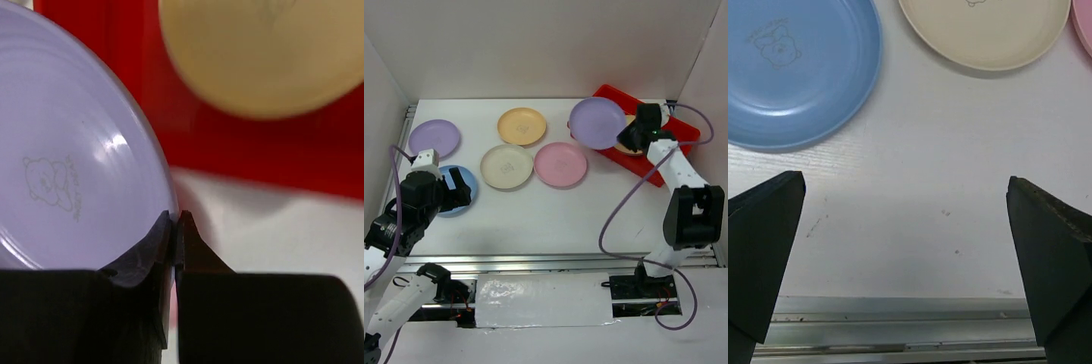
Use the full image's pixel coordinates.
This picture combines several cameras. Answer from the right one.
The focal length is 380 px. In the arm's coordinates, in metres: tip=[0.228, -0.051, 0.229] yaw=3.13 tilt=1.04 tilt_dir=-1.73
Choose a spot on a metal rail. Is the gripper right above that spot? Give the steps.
Metal rail: pixel (899, 331)
Where the gripper would land: (855, 189)
Gap right in the image ~ 0.047 m
Gap up in the image ~ -0.135 m
Image right, in the arm's axes = (cos(yaw), sin(yaw)) = (cos(3.13), sin(3.13)) = (-1.000, 0.012)
Image up, in the arm's axes = (-sin(yaw), cos(yaw)) = (-0.012, -1.000)
Move = gap right * image right + gap up * image up = 0.047 * (-1.000, 0.012) + (-0.135) * (-0.012, -1.000) = (-0.045, 0.136) m
Goal = tip + move = (0.228, -0.051) + (-0.045, 0.136) = (0.183, 0.085) m
Length of the move = sqrt((-0.045)**2 + 0.136**2) = 0.143 m
Lined up (within 0.02 m)? 0.143 >= 0.02, so no
